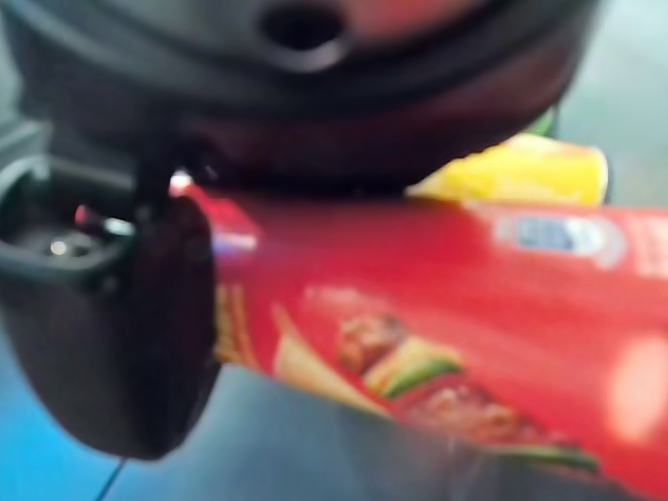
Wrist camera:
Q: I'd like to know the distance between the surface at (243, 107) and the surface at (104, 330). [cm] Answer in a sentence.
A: The distance of the surface at (243, 107) from the surface at (104, 330) is about 4.9 centimeters.
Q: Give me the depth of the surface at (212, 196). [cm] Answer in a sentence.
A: The camera depth at the surface at (212, 196) is 9.2 centimeters.
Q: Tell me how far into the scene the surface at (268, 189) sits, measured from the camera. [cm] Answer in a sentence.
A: From where the picture was taken, the surface at (268, 189) is about 8.6 centimeters away.
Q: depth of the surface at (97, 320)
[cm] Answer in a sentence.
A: Relative to the camera, the surface at (97, 320) sits at a depth of 6.0 centimeters.
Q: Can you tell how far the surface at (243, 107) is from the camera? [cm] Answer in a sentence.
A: The camera is separated from the surface at (243, 107) by 4.8 centimeters.
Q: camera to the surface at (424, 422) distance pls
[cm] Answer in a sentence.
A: The photo places the surface at (424, 422) at a depth of 7.6 centimeters.
